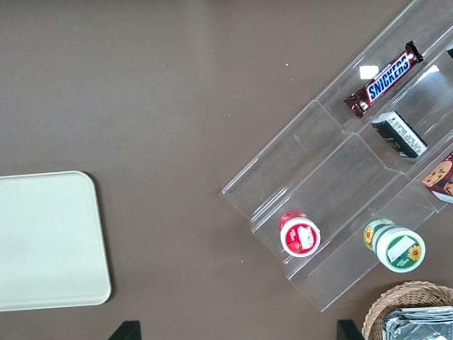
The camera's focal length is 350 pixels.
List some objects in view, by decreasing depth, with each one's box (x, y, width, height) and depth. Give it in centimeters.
1. chocolate bar: [344, 42, 79, 77]; 50.6 cm
2. chocolate bar: [372, 112, 55, 46]; 46.0 cm
3. white red round container: [279, 210, 41, 47]; 42.8 cm
4. white green round container: [364, 218, 61, 55]; 38.7 cm

